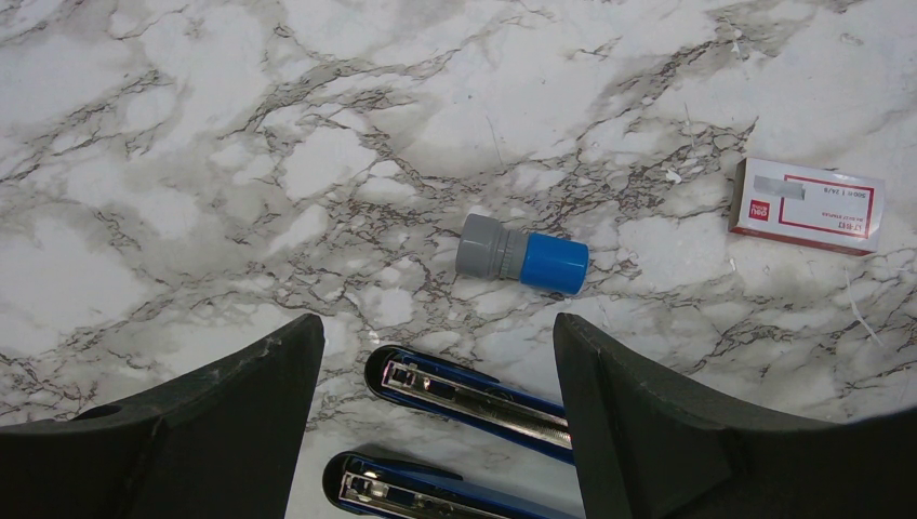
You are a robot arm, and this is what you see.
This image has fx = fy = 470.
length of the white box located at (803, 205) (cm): 7.1
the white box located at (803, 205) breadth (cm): 4.1
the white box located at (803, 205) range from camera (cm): 24.0
